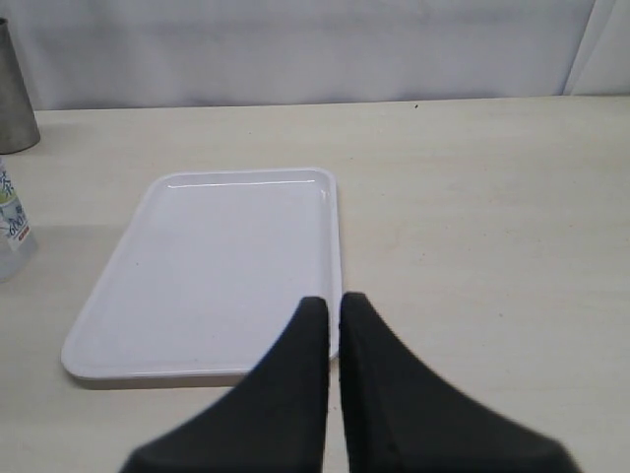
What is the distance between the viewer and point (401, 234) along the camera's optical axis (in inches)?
17.99

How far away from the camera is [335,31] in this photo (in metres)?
0.669

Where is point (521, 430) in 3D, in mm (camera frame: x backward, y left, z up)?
(-60, -26, -26)

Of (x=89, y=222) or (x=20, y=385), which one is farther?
(x=89, y=222)

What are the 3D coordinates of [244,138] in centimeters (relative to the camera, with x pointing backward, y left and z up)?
(-63.9, 9.1, 10.3)

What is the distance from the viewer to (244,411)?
0.067m

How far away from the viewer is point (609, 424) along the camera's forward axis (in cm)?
29.7

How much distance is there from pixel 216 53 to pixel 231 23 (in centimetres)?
5.0

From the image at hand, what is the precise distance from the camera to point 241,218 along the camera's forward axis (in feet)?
1.592

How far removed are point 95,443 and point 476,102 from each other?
0.630 m

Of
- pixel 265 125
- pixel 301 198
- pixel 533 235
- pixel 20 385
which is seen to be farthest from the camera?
pixel 265 125

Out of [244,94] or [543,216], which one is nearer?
[543,216]

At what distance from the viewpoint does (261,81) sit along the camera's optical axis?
714 millimetres

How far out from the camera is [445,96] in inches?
28.50

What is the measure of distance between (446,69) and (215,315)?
1.663 ft

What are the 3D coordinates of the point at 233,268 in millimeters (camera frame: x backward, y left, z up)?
(-423, 70, -45)

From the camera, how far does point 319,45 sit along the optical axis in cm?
68.1

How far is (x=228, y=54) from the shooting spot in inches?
27.20

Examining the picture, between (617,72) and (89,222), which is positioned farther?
(617,72)

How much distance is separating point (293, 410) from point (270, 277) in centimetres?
34.8

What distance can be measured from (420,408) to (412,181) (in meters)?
0.481

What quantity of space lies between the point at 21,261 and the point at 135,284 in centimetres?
11.2

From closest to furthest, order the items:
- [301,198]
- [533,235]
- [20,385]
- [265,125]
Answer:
[20,385] < [533,235] < [301,198] < [265,125]
